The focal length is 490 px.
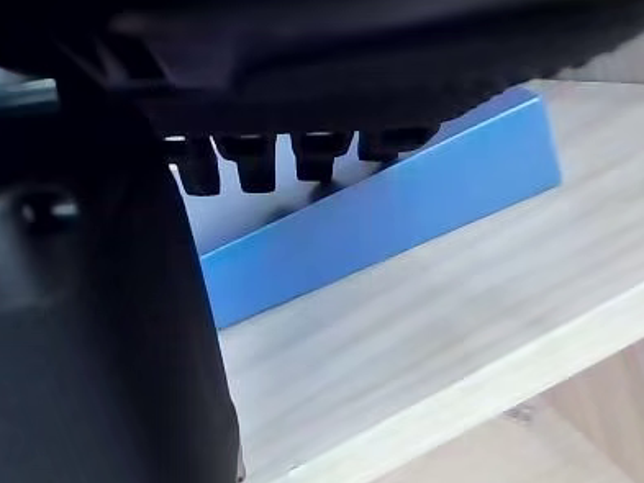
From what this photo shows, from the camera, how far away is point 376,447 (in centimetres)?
9.9

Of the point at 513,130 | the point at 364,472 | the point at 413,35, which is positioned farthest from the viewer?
the point at 513,130

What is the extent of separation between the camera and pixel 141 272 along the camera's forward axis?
61mm

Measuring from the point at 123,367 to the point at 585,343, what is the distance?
0.091m

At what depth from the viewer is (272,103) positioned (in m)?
0.062

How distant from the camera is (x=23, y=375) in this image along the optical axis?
5.1cm

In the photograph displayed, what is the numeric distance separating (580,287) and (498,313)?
0.017 metres

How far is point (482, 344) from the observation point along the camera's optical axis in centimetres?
10.7

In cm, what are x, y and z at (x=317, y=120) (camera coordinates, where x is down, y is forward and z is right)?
(-1.6, 6.6, -0.1)

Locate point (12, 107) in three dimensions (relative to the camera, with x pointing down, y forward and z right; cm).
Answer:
(-1.4, 4.9, -3.3)

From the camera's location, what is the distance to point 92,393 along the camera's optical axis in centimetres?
5.5

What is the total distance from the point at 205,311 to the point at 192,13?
4.7 centimetres

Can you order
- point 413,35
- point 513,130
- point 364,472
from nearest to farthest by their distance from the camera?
1. point 413,35
2. point 364,472
3. point 513,130

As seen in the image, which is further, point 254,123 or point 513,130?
point 513,130

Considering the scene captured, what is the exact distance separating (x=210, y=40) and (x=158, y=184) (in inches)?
0.83

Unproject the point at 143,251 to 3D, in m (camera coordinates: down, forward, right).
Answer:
(0.001, 0.061, -0.023)

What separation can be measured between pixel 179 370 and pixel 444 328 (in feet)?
0.225

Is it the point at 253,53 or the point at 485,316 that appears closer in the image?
the point at 253,53

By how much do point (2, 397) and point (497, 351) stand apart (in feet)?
0.289

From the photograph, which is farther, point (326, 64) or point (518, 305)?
point (518, 305)

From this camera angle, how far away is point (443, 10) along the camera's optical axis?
5.0 centimetres

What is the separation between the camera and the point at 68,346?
0.172 feet

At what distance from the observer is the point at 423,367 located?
0.353 feet
